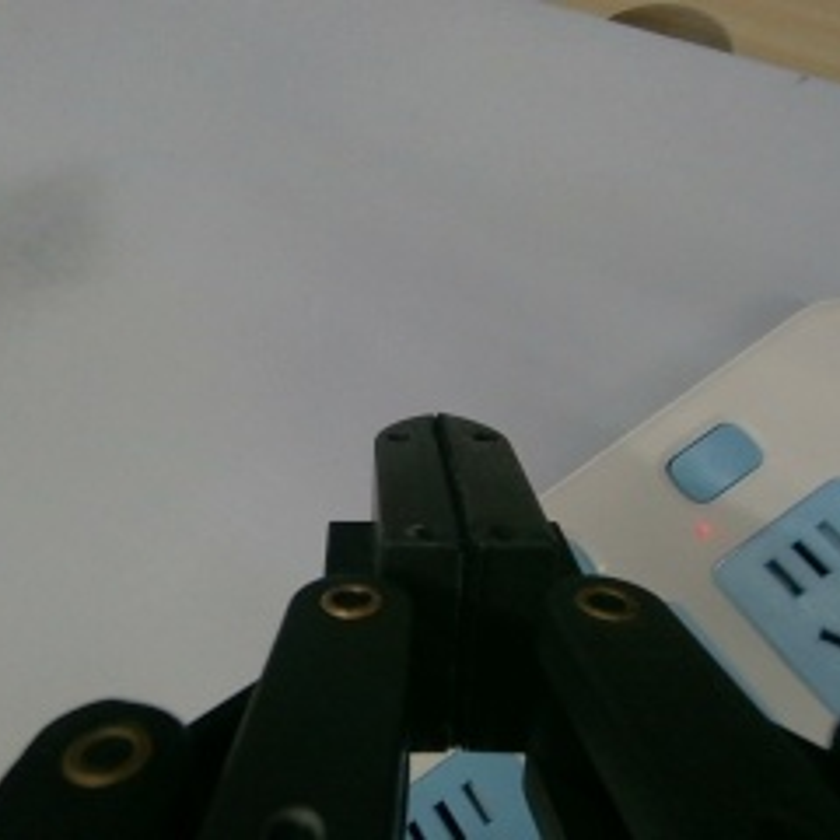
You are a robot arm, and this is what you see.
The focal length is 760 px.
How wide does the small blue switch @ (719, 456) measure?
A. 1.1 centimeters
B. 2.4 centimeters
A

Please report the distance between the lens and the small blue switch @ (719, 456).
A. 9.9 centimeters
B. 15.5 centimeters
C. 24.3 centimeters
B

